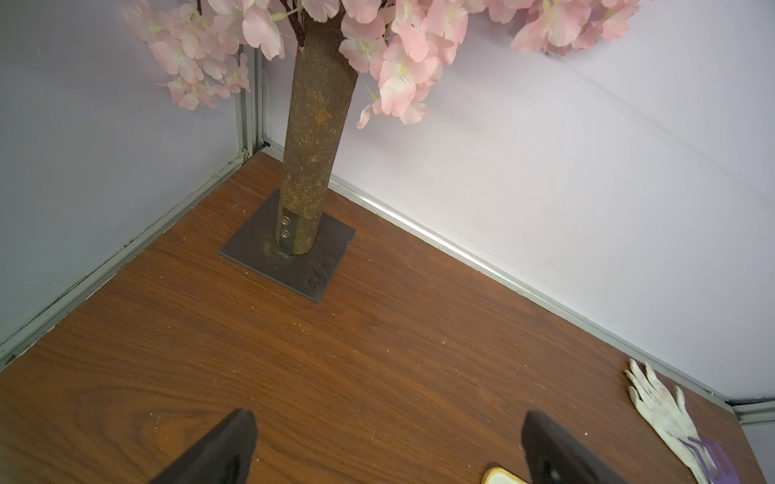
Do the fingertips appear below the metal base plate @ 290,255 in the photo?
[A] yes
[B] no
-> A
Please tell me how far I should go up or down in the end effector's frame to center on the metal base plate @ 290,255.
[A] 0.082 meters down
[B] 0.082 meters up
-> A
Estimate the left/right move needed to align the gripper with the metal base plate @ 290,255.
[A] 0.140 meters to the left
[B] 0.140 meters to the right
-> A
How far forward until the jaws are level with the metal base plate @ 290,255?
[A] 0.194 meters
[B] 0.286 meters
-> B
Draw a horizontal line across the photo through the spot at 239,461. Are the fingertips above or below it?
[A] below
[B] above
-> B
